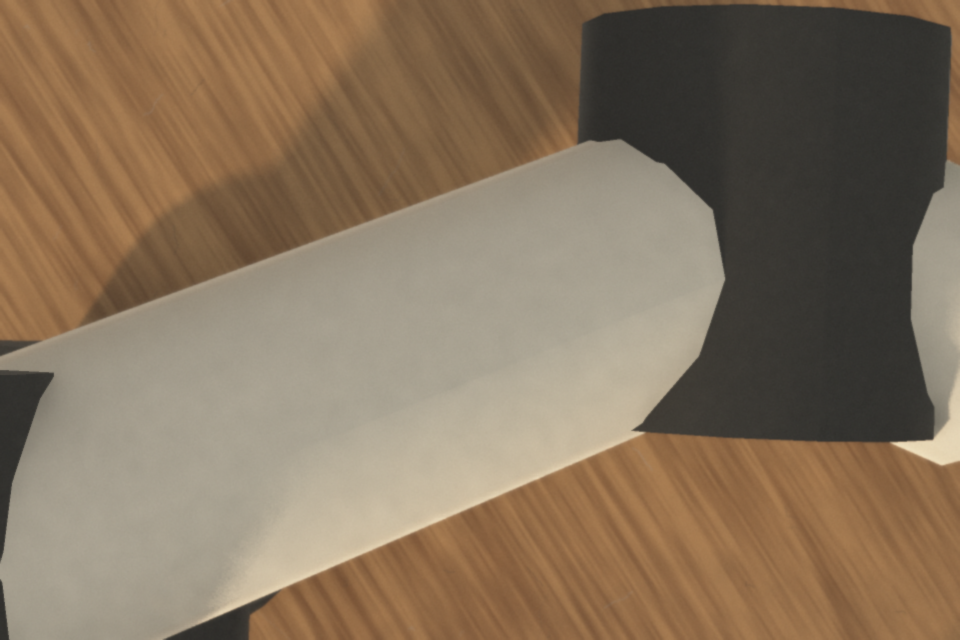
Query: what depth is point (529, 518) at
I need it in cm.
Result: Around 84.2 centimeters
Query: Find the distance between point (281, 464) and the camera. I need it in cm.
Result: Around 46.8 centimeters
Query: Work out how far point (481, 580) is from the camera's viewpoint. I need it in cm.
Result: Around 84.2 centimeters
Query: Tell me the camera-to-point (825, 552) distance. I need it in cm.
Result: Around 84.2 centimeters
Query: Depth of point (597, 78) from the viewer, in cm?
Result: Around 53.8 centimeters
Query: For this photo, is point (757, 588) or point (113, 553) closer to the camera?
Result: Point (113, 553)
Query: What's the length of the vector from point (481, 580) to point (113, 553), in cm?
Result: Around 39.8 centimeters
